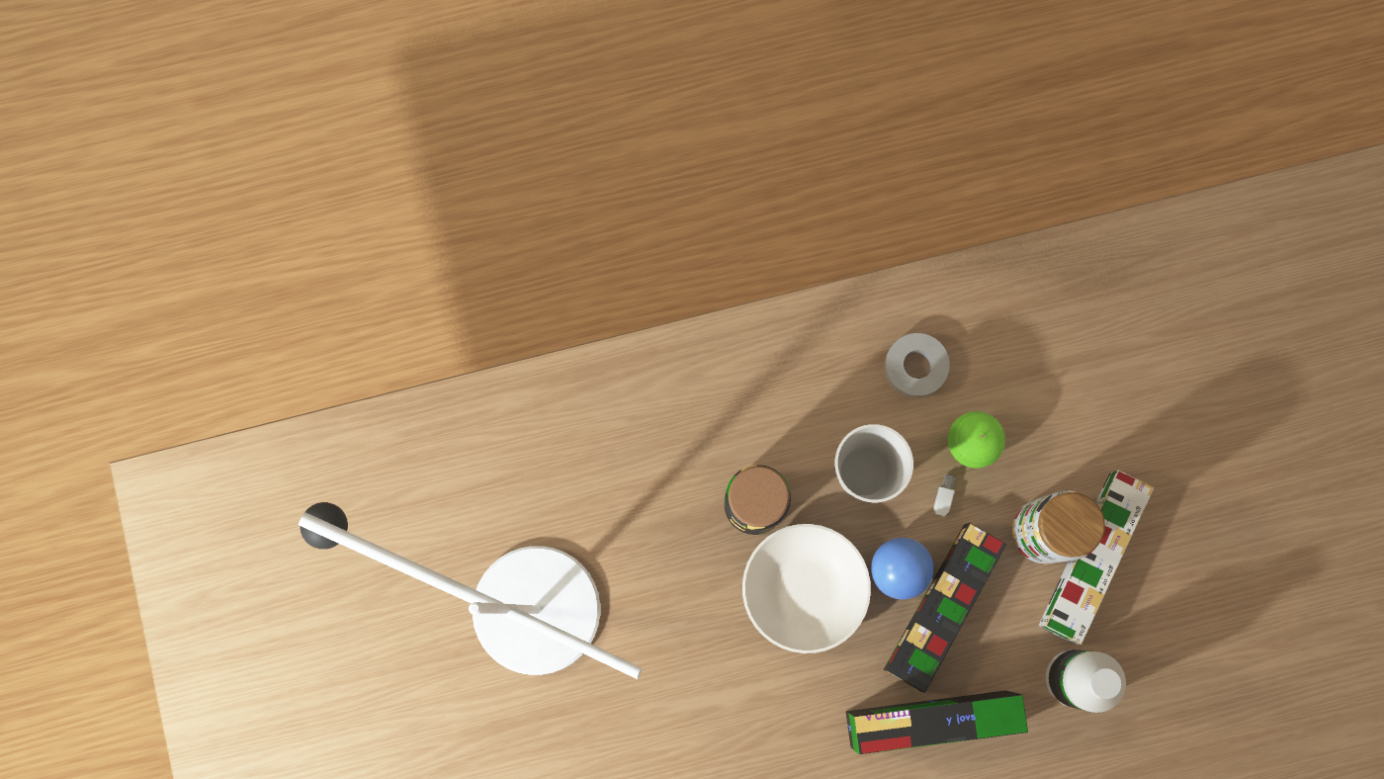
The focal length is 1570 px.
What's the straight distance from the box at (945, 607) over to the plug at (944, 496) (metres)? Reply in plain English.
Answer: ~0.12 m
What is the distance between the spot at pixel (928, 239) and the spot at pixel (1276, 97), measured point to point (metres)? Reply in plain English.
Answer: Roughly 0.62 m.
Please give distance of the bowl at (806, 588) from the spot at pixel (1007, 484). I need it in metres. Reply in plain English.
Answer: I get 0.25 m.
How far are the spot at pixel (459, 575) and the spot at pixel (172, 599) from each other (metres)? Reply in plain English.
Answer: Somewhere around 0.32 m.
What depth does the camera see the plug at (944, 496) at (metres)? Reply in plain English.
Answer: Its depth is about 1.73 m.
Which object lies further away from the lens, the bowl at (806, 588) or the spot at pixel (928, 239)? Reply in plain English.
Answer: The spot at pixel (928, 239), by depth.
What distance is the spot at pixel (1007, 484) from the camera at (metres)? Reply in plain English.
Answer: Its depth is about 1.74 m.
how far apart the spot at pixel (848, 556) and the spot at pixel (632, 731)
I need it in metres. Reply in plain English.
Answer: Somewhere around 0.30 m.
